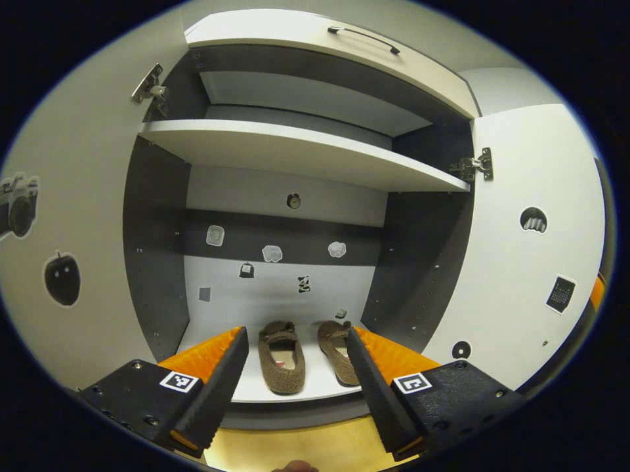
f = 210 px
Could you work out the distance between the bottom shelf near (249, 383) and the surface at (356, 301)? Answer in a sentence.
=> From the bottom shelf near (249, 383) to the surface at (356, 301) it is 38.9 cm.
What's the depth of the surface at (431, 210) in this frame? Answer in a sentence.
=> In this image, the depth of the surface at (431, 210) is roughly 38.4 cm.
Can you tell how far the bottom shelf near (249, 383) is from the camera? Answer in a sentence.
=> The scene depth at the bottom shelf near (249, 383) is 28.8 cm.
What is the distance between the camera and the surface at (356, 301)? Answer in a sentence.
=> Along the camera's viewing axis, the surface at (356, 301) is 57.6 cm out.
Under 12 cm from the camera, the surface at (273, 374)? Write 1 for yes and 0 for no.
=> 0
